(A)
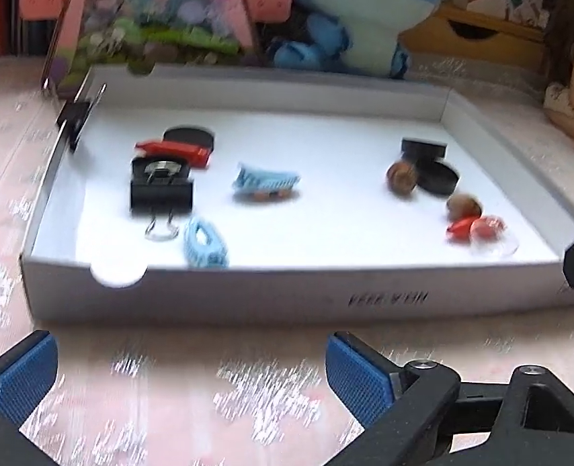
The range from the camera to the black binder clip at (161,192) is 25.3 cm.
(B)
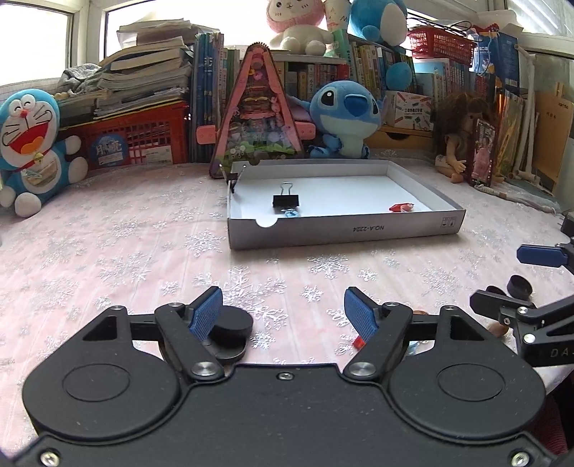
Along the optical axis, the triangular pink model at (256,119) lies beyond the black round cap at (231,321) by 28.8 cm.
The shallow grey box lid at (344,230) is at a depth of 27.9 cm.
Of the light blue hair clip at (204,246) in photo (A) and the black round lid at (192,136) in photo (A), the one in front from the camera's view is the light blue hair clip.
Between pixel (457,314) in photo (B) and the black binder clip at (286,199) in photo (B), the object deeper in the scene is the black binder clip at (286,199) in photo (B).
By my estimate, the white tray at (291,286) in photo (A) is 19.5 cm from the camera.
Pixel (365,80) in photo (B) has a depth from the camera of 60.4 cm.
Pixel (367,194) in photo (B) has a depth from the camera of 41.7 cm.
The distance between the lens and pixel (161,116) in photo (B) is 48.6 cm.
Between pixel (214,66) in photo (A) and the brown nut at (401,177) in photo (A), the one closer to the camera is the brown nut at (401,177) in photo (A).
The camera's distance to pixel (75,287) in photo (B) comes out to 20.0 cm.
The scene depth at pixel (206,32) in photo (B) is 49.8 cm.
